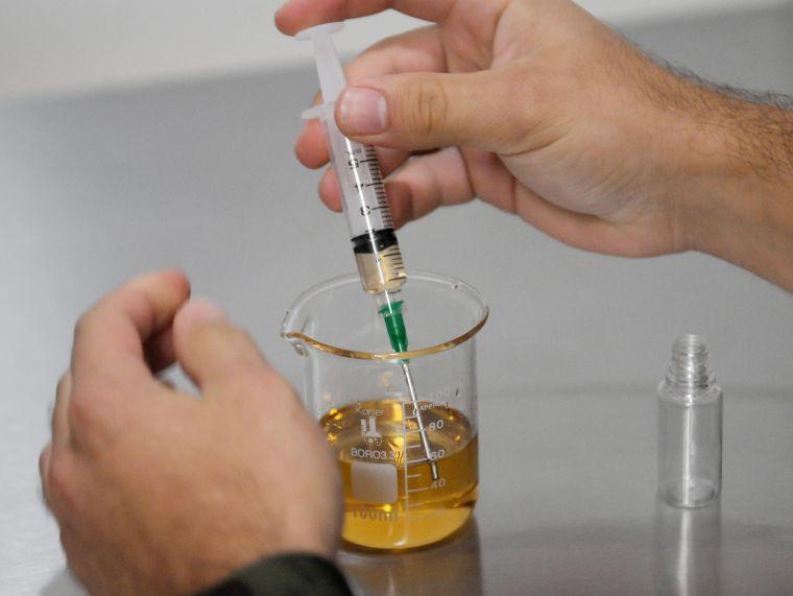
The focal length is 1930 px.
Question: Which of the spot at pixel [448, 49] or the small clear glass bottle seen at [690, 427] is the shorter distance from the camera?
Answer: small clear glass bottle seen at [690, 427]

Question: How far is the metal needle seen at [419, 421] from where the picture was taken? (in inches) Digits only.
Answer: 20.6

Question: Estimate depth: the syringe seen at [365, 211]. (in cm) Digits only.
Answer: 57.2

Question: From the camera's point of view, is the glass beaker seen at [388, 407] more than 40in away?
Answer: No.

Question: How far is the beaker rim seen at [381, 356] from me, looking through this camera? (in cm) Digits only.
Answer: 50.3

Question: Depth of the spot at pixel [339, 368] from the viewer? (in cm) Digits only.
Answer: 52.2

